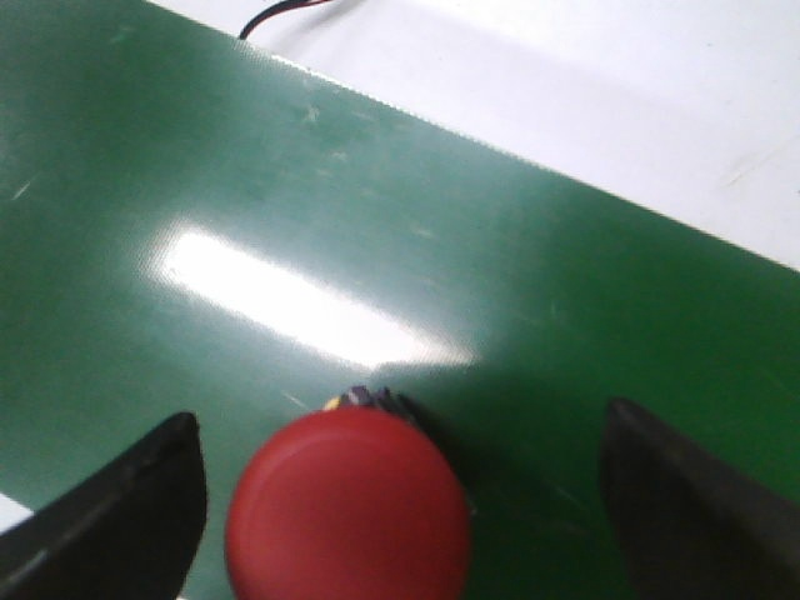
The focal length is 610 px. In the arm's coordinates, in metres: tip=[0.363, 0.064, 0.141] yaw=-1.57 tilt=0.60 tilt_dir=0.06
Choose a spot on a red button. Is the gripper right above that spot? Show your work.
Red button: at (348, 509)
Where the gripper would land: (411, 454)
Error right in the picture ≈ -0.009 m
Error up in the picture ≈ -0.007 m
Picture right, in the arm's axes = (cos(yaw), sin(yaw)) = (cos(-1.57), sin(-1.57)) = (0.001, -1.000)
Picture up, in the arm's axes = (-sin(yaw), cos(yaw)) = (1.000, 0.001)
Move = error right × picture right + error up × picture up = -0.009 × (0.001, -1.000) + (-0.007) × (1.000, 0.001) = (-0.007, 0.009) m
Target = tip + move = (0.363, 0.064) + (-0.007, 0.009) = (0.356, 0.073) m
Distance to move = √((-0.007)² + 0.009²) = 0.011 m
Lined up (within 0.02 m)? 0.011 < 0.02, so yes
